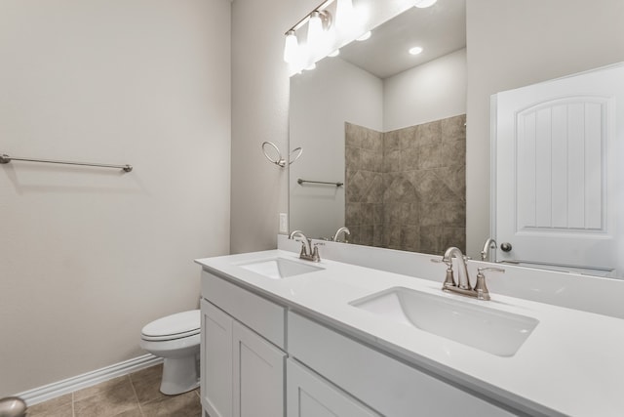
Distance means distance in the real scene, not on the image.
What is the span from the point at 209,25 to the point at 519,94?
220 centimetres

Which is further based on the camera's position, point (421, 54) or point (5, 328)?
point (5, 328)

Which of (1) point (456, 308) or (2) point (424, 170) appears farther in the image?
(2) point (424, 170)

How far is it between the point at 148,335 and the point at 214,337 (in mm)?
537

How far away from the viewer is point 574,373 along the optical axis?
1.62 ft

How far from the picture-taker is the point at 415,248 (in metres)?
1.17

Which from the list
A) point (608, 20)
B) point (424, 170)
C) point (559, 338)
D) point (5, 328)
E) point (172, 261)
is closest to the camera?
point (559, 338)

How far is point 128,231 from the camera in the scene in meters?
1.87

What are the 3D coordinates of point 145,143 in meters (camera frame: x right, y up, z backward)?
(-1.12, 0.44, -1.93)

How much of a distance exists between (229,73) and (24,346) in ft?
7.18

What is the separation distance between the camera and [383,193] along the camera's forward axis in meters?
1.30

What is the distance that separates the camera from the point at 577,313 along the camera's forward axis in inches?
29.8

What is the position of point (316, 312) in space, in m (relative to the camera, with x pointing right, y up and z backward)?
(0.01, -0.28, -0.77)

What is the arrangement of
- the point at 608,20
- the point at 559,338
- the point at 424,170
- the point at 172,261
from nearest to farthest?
the point at 559,338, the point at 608,20, the point at 424,170, the point at 172,261

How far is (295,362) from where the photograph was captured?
85cm

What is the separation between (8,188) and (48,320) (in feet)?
2.48

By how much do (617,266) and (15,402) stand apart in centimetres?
244

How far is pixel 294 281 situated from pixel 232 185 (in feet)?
4.83

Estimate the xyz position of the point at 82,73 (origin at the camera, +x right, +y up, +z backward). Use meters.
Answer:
(-1.36, 0.80, -1.70)

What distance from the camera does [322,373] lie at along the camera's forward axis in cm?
76

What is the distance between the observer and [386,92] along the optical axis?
1271 millimetres

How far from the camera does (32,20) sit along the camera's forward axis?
1551mm

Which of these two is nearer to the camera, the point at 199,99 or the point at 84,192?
the point at 84,192
